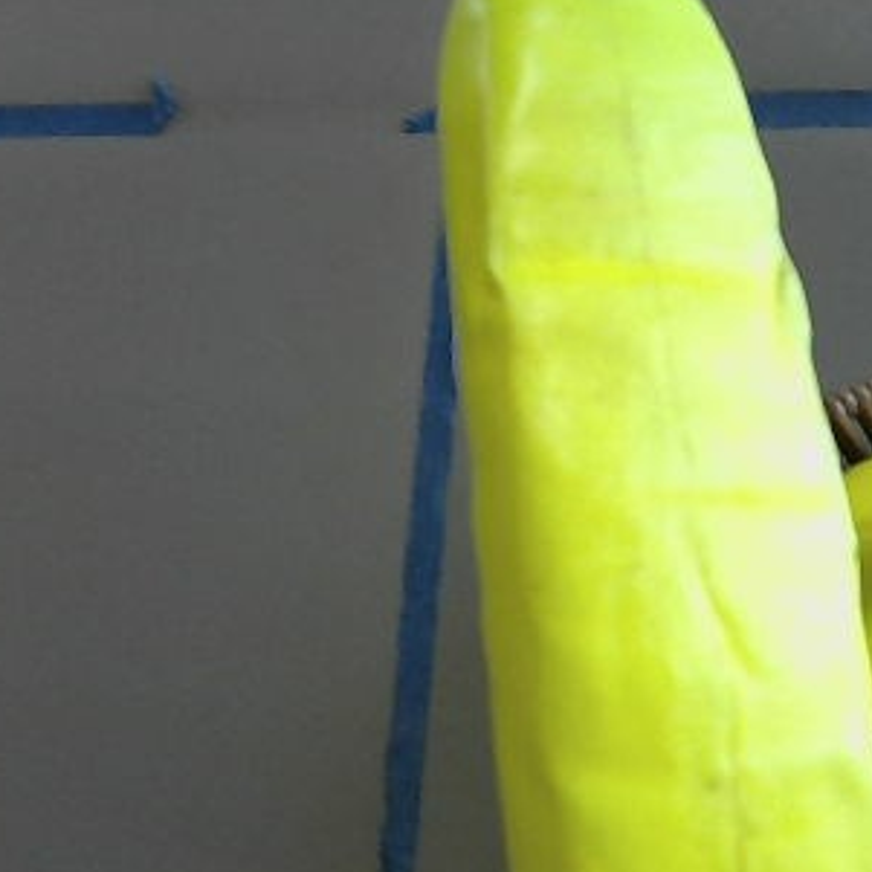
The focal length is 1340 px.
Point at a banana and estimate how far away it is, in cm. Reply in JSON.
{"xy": [693, 780], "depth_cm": 11.0}
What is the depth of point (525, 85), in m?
0.13
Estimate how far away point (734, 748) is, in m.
0.11
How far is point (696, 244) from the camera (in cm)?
12.6
